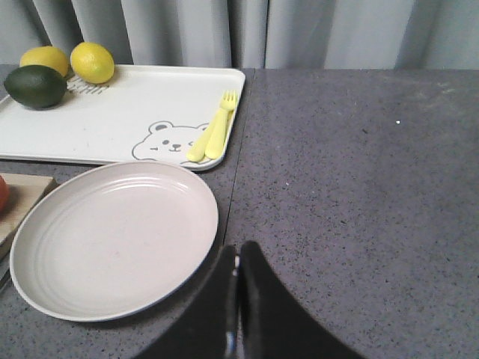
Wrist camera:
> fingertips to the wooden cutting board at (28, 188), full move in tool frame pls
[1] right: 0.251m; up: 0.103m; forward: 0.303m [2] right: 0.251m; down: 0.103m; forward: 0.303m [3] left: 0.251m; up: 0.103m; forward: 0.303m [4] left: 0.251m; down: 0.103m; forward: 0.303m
[4]
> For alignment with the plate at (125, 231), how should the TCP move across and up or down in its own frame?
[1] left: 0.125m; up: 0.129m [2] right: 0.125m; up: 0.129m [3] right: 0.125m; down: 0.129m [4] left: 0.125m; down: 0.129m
[4]
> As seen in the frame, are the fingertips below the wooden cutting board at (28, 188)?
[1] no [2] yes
[2]
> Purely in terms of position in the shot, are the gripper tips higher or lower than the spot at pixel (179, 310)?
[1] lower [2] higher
[2]
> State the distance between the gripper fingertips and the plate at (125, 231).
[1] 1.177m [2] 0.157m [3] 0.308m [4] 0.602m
[3]
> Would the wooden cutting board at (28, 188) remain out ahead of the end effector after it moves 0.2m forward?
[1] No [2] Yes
[2]
